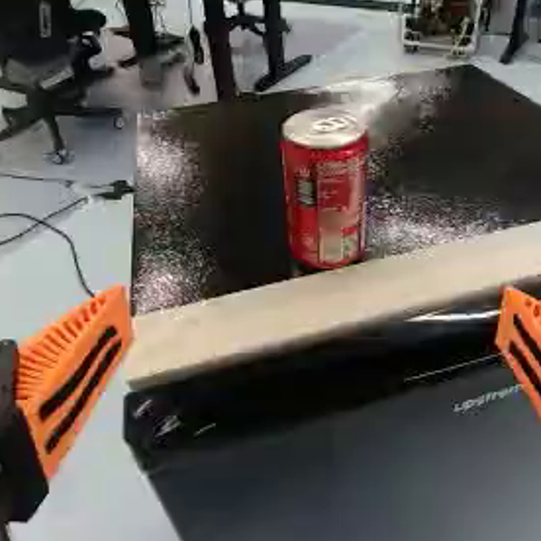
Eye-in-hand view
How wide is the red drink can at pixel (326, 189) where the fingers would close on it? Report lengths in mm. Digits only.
53
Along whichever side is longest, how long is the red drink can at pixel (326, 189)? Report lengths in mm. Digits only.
115
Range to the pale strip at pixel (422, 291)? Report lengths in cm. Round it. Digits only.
32
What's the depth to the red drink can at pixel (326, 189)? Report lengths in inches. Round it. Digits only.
12
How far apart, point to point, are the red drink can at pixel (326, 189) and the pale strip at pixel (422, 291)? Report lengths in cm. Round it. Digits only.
10
